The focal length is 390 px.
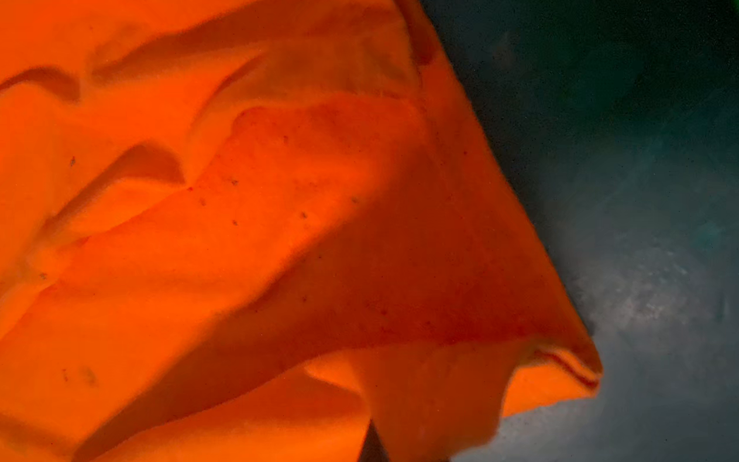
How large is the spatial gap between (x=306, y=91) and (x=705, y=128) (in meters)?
0.113

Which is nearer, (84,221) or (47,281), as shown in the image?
(84,221)

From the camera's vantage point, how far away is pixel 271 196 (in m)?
0.143

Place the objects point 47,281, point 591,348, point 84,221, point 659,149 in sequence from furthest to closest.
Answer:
point 47,281 → point 84,221 → point 591,348 → point 659,149

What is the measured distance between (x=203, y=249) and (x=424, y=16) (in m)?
0.114

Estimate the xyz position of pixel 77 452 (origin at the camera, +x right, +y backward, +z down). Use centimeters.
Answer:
(-15.3, -22.2, 10.8)

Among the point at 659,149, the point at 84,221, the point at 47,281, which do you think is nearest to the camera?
the point at 659,149

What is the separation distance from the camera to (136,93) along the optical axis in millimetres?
139

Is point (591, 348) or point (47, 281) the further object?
point (47, 281)

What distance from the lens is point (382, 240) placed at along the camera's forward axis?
0.449ft

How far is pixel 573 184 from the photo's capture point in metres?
0.114

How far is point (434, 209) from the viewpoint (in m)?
0.128

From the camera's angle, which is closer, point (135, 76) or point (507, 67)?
point (507, 67)

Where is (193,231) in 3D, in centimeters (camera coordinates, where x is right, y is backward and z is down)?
(-6.8, -15.8, -0.1)

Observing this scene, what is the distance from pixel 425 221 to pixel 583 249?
4.9 centimetres

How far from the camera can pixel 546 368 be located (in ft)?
0.414

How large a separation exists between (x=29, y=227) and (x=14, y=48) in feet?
0.232

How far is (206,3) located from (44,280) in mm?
140

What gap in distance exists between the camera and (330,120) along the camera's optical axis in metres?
0.128

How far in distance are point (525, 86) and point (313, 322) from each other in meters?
0.107

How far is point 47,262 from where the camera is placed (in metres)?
0.177

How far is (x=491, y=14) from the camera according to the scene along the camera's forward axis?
0.107 m

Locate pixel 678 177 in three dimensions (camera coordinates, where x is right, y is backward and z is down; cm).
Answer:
(8.7, -10.6, -1.4)
